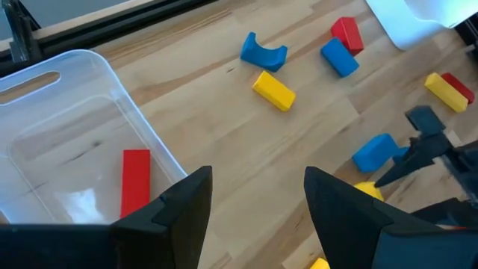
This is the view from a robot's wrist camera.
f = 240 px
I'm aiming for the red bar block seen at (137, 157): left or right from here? left
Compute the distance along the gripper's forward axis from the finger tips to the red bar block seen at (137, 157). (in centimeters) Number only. 15
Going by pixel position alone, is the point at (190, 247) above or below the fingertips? below
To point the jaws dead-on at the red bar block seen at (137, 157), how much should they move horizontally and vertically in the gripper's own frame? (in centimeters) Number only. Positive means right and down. [-13, 6]
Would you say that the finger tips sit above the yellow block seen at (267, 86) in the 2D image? no
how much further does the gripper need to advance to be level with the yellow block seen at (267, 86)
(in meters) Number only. 0.26
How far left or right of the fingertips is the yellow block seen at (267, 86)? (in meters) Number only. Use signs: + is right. 0.03
